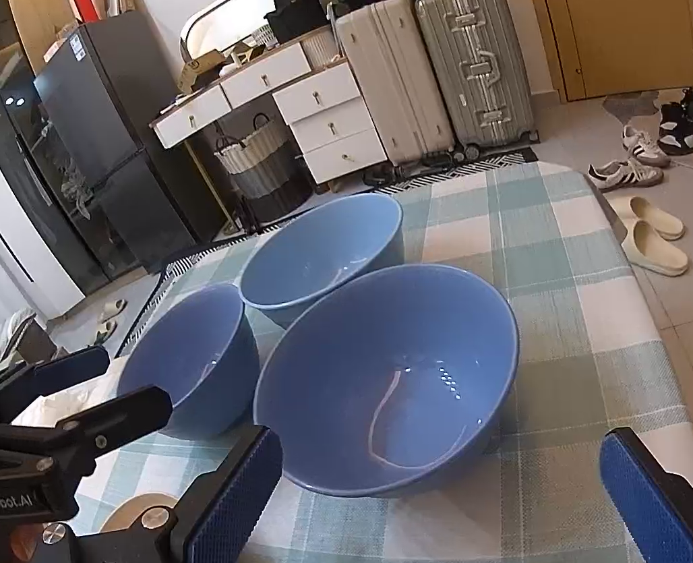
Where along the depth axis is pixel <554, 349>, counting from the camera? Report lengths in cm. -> The camera is 30.3 cm from pixel <554, 349>.
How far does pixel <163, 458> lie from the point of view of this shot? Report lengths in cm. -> Around 41.0 cm.
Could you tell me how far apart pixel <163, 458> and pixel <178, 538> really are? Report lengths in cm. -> Looks like 41.6 cm.
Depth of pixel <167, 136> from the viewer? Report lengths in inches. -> Roughly 75.4 in.
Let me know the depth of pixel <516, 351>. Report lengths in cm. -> The camera is 20.2 cm from pixel <516, 351>.
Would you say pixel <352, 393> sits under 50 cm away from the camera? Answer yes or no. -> yes
